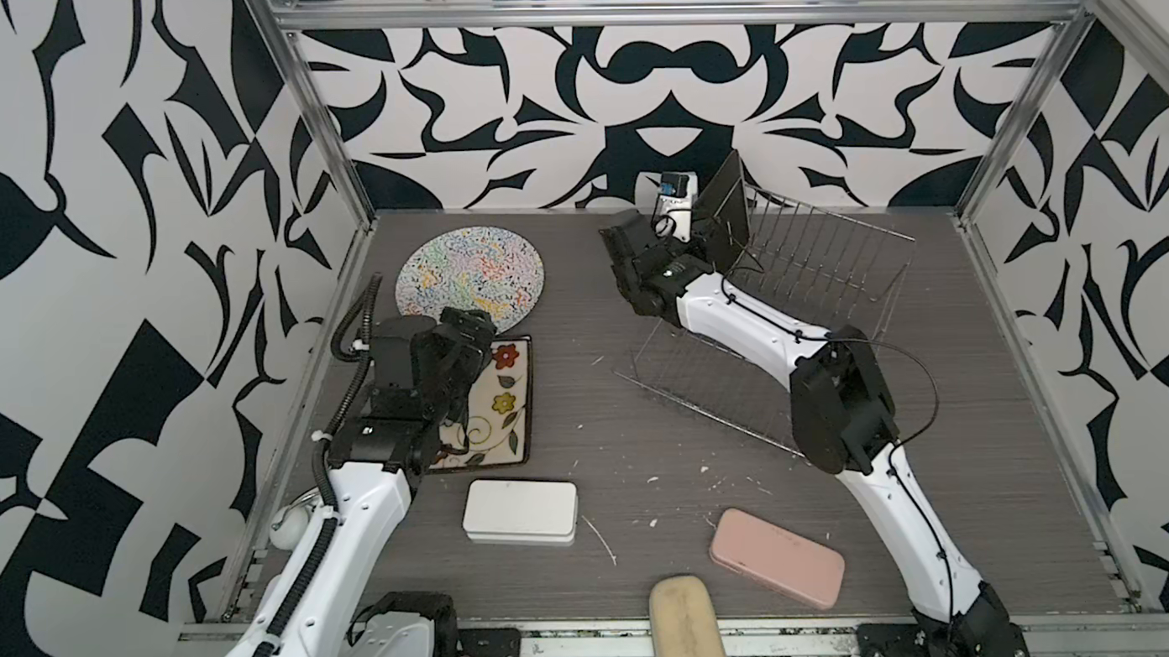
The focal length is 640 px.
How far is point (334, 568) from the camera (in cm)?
46.7
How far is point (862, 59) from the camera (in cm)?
104.5
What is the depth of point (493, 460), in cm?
88.4
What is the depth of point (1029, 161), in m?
1.113
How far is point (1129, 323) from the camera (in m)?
0.877
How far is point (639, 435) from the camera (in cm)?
95.2
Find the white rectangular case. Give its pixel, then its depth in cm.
(499, 513), 81.7 cm
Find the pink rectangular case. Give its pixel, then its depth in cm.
(809, 569), 80.2 cm
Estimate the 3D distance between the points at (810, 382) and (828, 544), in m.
0.344
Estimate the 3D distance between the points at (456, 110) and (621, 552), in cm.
77.4
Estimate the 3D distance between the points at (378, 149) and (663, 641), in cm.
94.1
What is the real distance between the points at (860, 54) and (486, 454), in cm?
85.5
